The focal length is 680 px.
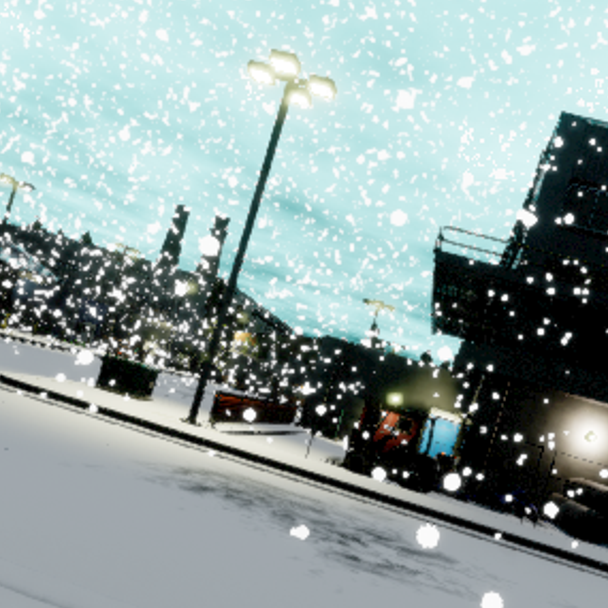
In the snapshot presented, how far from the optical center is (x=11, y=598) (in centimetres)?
397

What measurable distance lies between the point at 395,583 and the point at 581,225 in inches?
864

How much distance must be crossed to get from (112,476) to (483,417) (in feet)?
61.2

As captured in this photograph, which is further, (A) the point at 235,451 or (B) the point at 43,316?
(B) the point at 43,316

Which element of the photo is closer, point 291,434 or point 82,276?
point 291,434

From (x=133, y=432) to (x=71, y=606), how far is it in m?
11.9

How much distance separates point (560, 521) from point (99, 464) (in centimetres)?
1607

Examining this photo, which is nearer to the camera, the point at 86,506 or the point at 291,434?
the point at 86,506

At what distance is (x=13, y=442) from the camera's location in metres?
10.3

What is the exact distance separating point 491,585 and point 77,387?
1425cm

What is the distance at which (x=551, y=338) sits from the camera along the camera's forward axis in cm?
2590

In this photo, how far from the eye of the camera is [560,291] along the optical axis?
75.6 feet

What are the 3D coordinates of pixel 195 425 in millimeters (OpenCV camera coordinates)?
(-2921, 3421, 18507)

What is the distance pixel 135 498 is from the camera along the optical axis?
8.84 m

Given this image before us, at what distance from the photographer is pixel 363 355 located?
3514 centimetres

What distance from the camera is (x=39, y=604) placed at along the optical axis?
3973 mm

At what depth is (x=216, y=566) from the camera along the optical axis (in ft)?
21.9

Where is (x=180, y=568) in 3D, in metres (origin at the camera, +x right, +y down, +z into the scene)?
(-1.17, 2.55, 6.28)

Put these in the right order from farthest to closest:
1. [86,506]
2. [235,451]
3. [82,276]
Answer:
1. [82,276]
2. [235,451]
3. [86,506]

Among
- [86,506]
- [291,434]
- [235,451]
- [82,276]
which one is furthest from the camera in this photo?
[82,276]

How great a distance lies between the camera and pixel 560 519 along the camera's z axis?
20831mm

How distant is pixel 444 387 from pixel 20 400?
22978mm

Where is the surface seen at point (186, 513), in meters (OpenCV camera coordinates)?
(-1.53, 2.80, 8.79)
